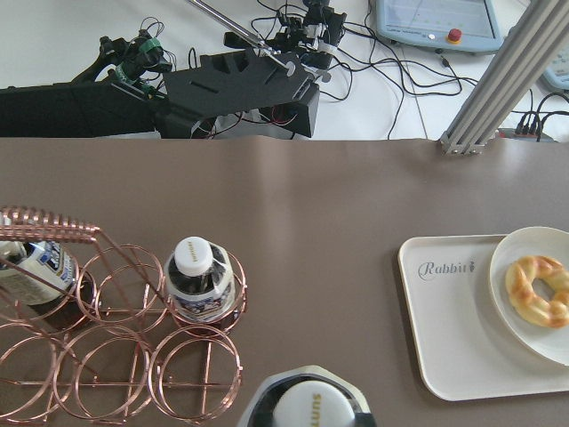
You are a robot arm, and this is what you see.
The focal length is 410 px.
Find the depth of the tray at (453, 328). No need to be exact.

55 cm

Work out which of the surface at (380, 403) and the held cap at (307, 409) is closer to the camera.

the held cap at (307, 409)

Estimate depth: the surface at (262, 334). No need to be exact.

53 cm

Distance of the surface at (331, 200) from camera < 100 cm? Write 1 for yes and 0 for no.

1

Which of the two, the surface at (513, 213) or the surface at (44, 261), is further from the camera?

the surface at (513, 213)

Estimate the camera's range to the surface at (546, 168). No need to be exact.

70 cm

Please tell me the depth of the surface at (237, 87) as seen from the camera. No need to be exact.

70 cm

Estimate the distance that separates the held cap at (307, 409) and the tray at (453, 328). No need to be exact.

46 cm

